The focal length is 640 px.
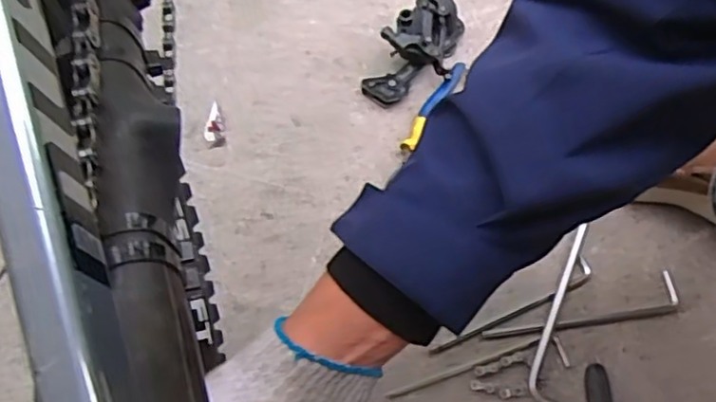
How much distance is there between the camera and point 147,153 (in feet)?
0.808

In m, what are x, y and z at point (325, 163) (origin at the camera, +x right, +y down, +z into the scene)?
(-0.033, -0.038, 0.648)

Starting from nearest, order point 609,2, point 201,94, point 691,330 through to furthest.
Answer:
point 609,2 → point 691,330 → point 201,94

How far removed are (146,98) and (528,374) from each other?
1.396ft

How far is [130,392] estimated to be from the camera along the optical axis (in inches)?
7.28

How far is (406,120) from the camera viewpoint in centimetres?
67.0

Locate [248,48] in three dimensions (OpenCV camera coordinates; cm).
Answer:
(-12.2, -17.0, 71.1)

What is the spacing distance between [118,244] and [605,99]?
0.720 ft

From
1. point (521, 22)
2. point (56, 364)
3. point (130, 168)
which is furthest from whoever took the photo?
point (521, 22)

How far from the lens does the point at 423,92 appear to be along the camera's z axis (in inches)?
26.74

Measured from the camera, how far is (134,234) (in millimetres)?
224

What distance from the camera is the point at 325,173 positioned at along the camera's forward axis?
25.32 inches

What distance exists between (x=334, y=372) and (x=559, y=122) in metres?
0.168

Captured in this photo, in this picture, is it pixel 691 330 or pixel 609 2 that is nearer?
pixel 609 2

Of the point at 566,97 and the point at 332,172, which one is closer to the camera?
the point at 566,97

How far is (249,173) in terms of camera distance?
641 millimetres

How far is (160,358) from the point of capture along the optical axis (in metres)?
0.201

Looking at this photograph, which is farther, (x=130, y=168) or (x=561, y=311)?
(x=561, y=311)

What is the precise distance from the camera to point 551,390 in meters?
0.549

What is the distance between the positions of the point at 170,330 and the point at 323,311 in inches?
5.21

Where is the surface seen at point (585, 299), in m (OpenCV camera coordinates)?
(0.210, 0.091, 0.588)

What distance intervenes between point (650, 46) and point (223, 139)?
45.9cm

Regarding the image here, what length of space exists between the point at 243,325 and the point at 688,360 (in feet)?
1.301
